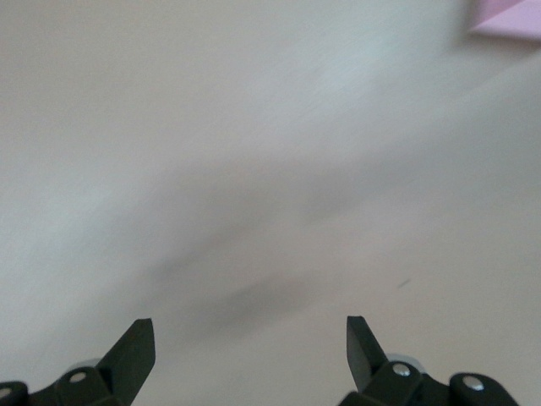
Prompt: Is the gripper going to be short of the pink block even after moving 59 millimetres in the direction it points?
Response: yes

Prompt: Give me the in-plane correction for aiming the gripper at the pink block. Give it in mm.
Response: 179 millimetres right, 188 millimetres up

